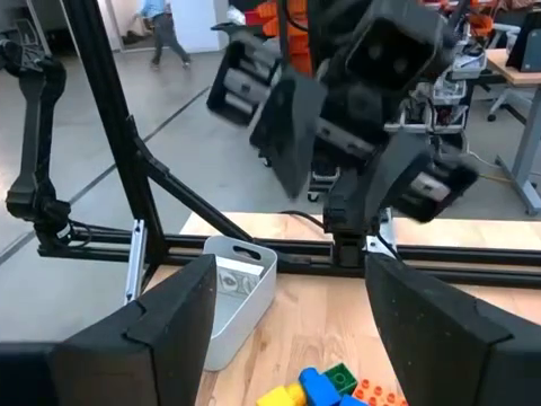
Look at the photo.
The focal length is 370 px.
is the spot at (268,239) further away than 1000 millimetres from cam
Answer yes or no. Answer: No
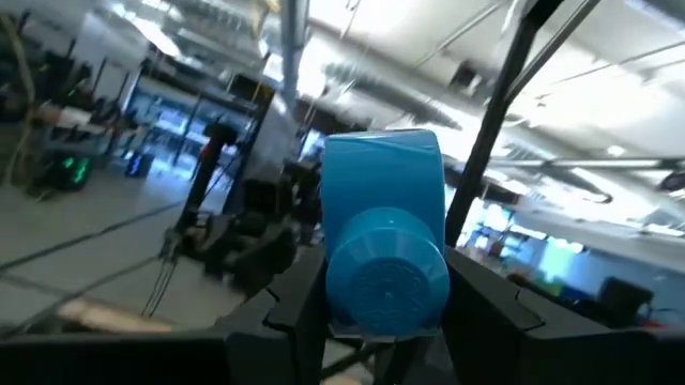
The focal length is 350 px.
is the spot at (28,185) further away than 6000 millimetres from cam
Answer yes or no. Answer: No
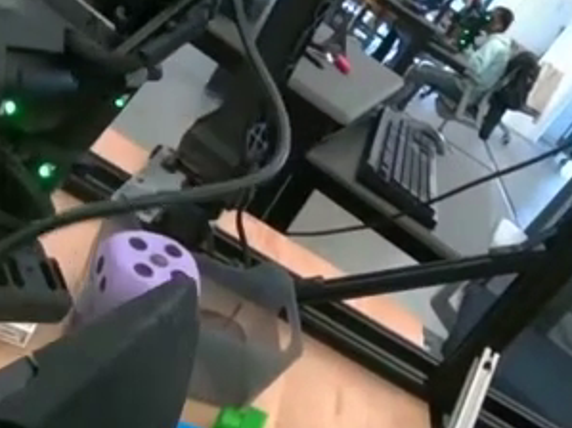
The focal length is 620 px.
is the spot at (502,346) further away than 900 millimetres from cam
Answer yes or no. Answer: No
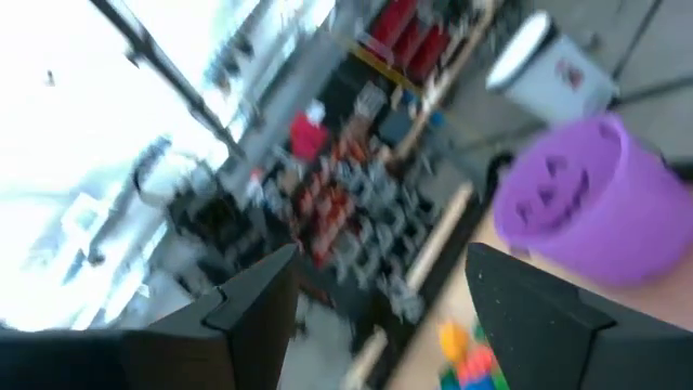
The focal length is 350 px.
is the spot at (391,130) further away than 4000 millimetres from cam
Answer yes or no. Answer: No
